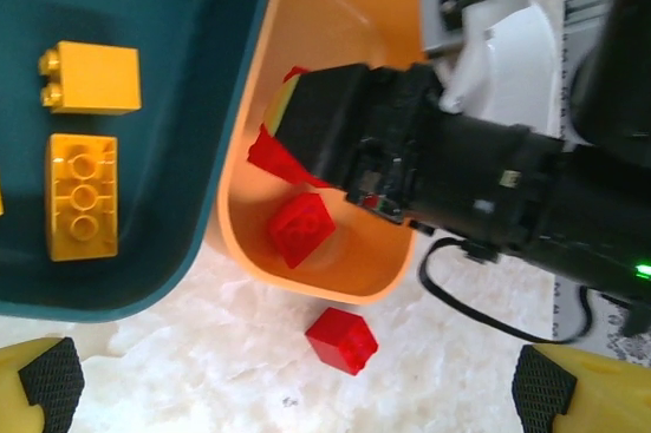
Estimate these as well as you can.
Prompt: The dark teal tub at column 177, row 263 would end up on which side, right or left, if the picture were turned through 180°?
[A] right [B] left
Response: [A]

Prompt: If the dark teal tub at column 177, row 263 were shoved to the right across the picture, would it head toward the edge or the middle?
[A] the middle [B] the edge
Response: [A]

